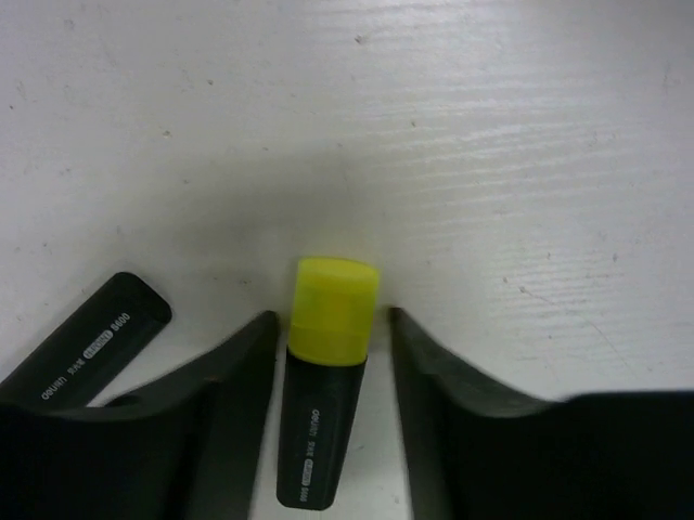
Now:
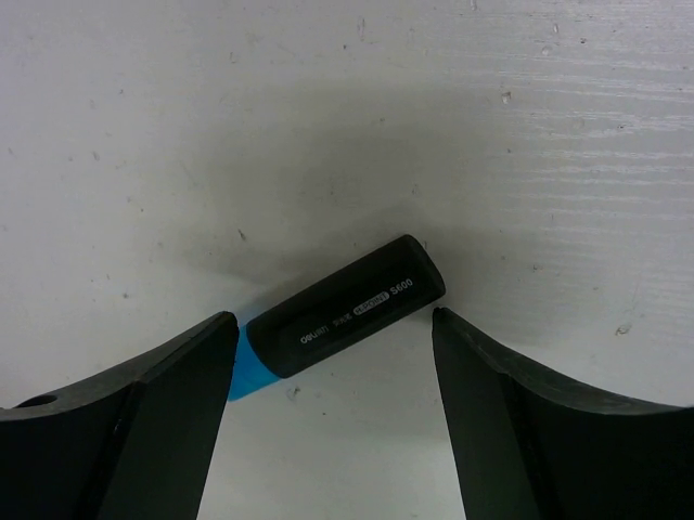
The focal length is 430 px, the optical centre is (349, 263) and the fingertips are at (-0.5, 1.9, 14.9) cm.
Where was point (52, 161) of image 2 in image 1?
out of view
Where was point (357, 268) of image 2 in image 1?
[80, 312]
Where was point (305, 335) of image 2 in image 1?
[45, 390]
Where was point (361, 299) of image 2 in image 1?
[87, 342]
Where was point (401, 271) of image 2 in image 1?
[115, 308]
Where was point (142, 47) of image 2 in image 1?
out of view
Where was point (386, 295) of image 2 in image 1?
[109, 333]
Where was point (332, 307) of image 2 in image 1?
[63, 357]
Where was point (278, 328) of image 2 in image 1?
[24, 391]
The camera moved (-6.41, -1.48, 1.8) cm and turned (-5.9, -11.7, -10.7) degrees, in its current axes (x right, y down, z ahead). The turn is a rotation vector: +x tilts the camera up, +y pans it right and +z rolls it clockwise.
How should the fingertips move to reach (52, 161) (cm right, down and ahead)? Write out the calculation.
Match in image 1: out of view, so can't triangulate
Estimated depth ≈ 17.3 cm
Right of the camera ≈ -12.1 cm
Down from the camera ≈ -4.1 cm
Offset = (right, down, depth) - fingertips = (-12.1, -4.1, 17.3) - (-0.5, 1.9, 14.9) = (-11.6, -6.0, 2.4) cm
Between the fingers? no
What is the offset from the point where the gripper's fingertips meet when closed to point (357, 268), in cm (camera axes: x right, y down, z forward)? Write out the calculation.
Match in image 1: (80, 312)
Lens distortion: small
Without the rotation = (80, 312) rotated by (5.9, 11.7, 10.7) degrees = (190, 227)
Shift in x = 190 - 357 = -167 px
Pixels from centre = 190 - 349 = -159 px
Depth = (focal length * move right - pixels from centre * move ahead) / shift = (430 * (-6.41) - (-159) * 1.8) / (-167) = (-2756.3 - (-286.2)) / (-167) = -2470.1 / (-167) = 14.8 cm
Right of the camera = (x - centre x) * depth / focal length = (357 - 349) * 14.8 / 430 = 0.3 cm
Down from the camera = (y - centre y) * depth / focal length = (268 - 263) * 14.8 / 430 = 0.2 cm
Offset = (right, down, depth) - fingertips = (0.3, 0.2, 14.8) - (-0.5, 1.9, 14.9) = (0.8, -1.7, -0.1) cm
Between the fingers? maybe
